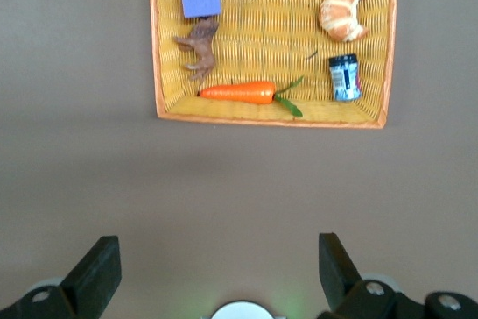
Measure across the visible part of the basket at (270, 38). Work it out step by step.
Actual span ≈ 39.4 cm
Opposite edges: (151, 31), (394, 39)
Span in pixels = √((394 - 151)² + (39 - 31)²) = 243 px
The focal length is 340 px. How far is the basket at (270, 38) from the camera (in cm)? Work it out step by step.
Depth = focal length × actual span / span in pixels = 340 × 39.4 / 243 = 55.1 cm
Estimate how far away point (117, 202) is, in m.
0.666
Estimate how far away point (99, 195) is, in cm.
66.4
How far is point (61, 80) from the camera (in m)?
0.627
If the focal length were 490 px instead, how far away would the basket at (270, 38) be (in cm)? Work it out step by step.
Depth = focal length × actual span / span in pixels = 490 × 39.4 / 243 = 79.4 cm
